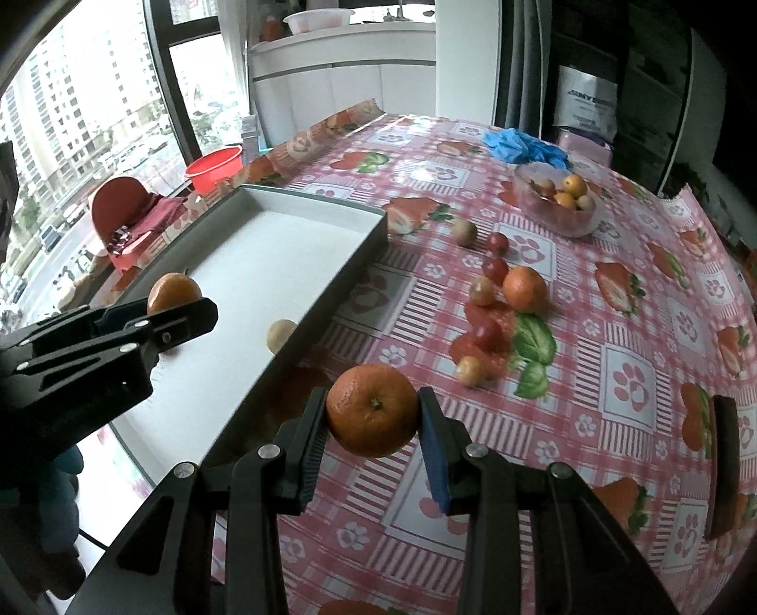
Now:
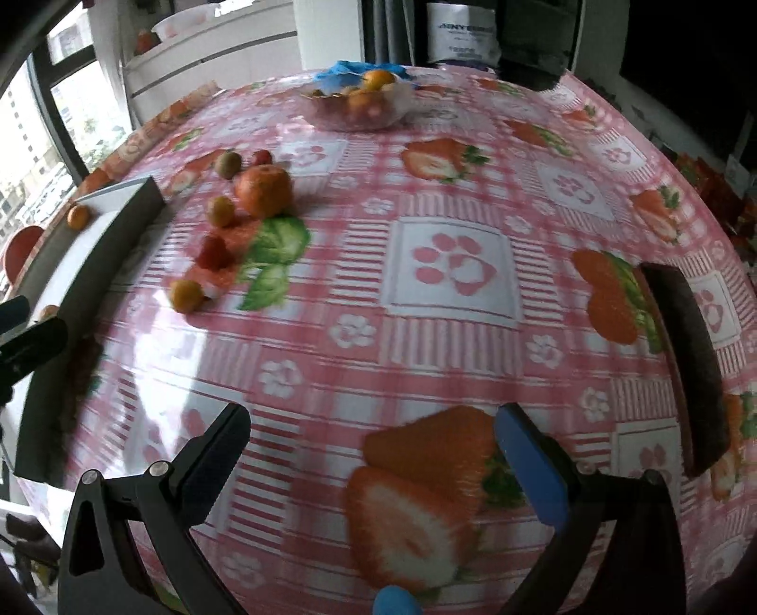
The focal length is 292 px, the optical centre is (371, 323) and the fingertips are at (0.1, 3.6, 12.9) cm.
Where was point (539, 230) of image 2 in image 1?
[668, 365]
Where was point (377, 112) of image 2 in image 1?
[578, 224]
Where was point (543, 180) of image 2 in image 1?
[672, 318]
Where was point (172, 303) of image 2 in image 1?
[465, 377]
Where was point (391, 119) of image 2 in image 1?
[584, 232]
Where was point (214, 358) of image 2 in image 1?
[499, 431]
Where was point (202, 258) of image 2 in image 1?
[482, 339]
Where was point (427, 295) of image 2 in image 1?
[620, 408]
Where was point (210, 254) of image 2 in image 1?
[491, 338]
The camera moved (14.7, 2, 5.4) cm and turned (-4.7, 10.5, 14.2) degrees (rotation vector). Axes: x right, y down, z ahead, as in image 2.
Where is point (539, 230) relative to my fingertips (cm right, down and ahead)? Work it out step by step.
In image 1: (668, 365)
Lens distortion: large, but it mostly cancels out here
Corrected for the turn = (668, 365) rotated by (4.7, -10.5, -14.2) degrees = (574, 279)
Parallax in y = 279 − 230 = 49 px
Pixels from centre = 279 − 323 = -44 px
Depth = (focal length × move down − pixels from centre × move ahead) ÷ parallax = (292 × 2 − (-44) × 5.4) ÷ 49 = (584 − (-237.6)) ÷ 49 = 821.6 ÷ 49 = 16.8 cm
Right of the camera ≈ 11.5 cm
Down from the camera ≈ -6.4 cm
From the fingertips = (right, down, depth) − fingertips = (11.5, -6.4, 16.8) − (0.1, 3.6, 12.9) = (11.4, -10.0, 3.9) cm
Is that point where the fingertips would close? no
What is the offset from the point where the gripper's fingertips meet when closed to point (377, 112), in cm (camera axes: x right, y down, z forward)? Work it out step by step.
In image 1: (578, 224)
Lens distortion: too large to triangulate
Estimated depth ≈ 23.0 cm
Right of the camera ≈ 0.6 cm
Down from the camera ≈ -20.6 cm
From the fingertips = (right, down, depth) − fingertips = (0.6, -20.6, 23.0) − (0.1, 3.6, 12.9) = (0.5, -24.2, 10.1) cm
Is that point where the fingertips would close? no
